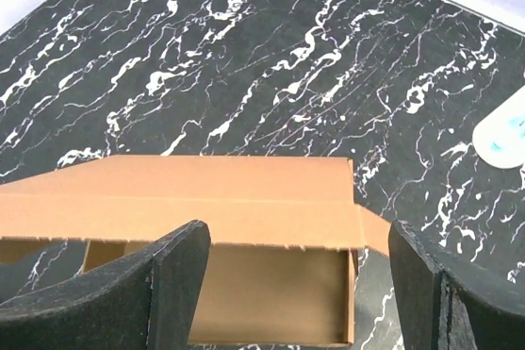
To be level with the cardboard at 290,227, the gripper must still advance 34 mm.
